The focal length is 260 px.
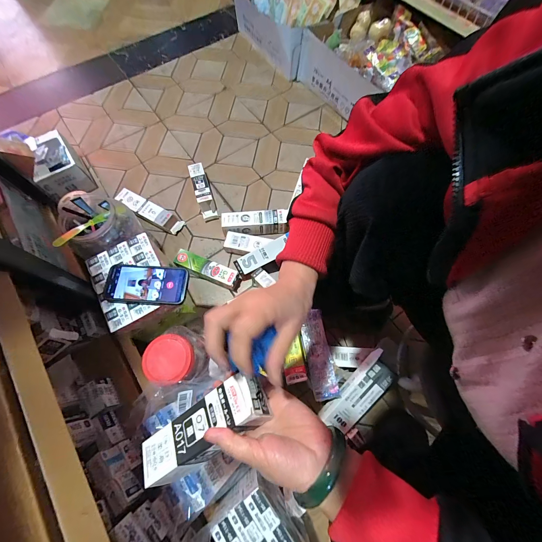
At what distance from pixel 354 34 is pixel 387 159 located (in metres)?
0.975

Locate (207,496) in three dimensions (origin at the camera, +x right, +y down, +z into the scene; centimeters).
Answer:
(-10.4, 36.7, 41.9)

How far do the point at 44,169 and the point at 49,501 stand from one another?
0.817 metres

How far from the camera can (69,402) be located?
430mm

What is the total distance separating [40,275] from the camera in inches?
15.69

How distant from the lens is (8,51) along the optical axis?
116.1cm

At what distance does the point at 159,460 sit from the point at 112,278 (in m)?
0.367

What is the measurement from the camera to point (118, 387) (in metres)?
0.510

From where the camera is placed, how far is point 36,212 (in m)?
0.639

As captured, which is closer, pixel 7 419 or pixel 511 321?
pixel 511 321

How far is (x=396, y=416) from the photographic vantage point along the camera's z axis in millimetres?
586

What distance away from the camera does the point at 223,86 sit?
3.284 ft

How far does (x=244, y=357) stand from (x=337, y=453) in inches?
5.00

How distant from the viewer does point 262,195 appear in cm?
84.7

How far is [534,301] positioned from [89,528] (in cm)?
42.0

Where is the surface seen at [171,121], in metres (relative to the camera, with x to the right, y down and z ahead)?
(-0.363, -0.546, 0.939)

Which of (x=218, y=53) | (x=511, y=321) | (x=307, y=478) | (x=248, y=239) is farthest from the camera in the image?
(x=218, y=53)

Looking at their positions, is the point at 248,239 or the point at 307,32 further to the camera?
the point at 307,32

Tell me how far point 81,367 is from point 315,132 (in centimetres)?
98.9

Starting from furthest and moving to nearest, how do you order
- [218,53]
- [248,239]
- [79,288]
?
[218,53], [248,239], [79,288]

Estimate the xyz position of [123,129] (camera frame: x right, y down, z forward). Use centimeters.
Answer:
(-53.1, -51.2, 93.0)

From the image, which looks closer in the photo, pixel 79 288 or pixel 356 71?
pixel 79 288

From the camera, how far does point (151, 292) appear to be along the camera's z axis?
1.701 ft
